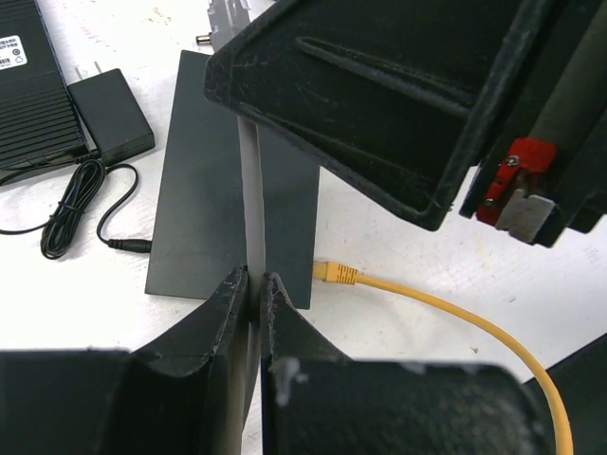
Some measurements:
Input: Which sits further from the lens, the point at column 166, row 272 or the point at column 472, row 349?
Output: the point at column 472, row 349
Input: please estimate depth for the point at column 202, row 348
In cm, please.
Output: 7.7 centimeters
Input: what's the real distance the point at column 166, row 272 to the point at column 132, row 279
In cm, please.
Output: 3.3 centimeters
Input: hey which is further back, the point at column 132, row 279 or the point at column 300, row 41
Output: the point at column 132, row 279
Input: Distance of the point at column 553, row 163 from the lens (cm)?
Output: 7.8 centimeters
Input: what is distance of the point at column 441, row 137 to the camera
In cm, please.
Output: 8.6 centimeters
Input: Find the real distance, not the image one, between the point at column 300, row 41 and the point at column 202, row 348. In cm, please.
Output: 7.4 centimeters
